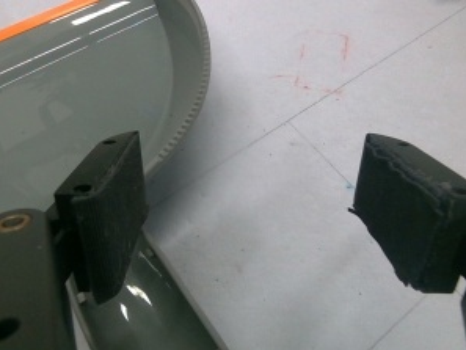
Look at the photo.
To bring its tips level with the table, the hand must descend 38mm.
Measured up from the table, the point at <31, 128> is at 0mm.
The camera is 133mm above the table.
